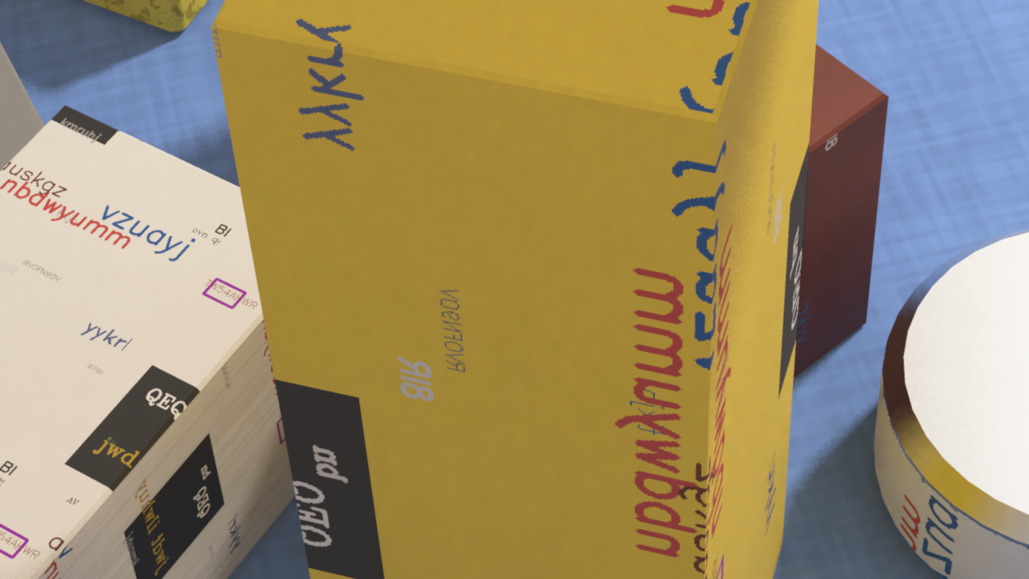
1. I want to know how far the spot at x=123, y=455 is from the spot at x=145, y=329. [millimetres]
30 millimetres
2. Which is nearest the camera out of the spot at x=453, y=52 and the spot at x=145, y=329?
the spot at x=453, y=52
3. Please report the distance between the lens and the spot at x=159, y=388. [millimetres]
514 millimetres
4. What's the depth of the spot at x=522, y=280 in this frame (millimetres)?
395 millimetres
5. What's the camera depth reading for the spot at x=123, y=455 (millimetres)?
504 millimetres
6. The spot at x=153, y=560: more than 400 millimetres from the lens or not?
yep
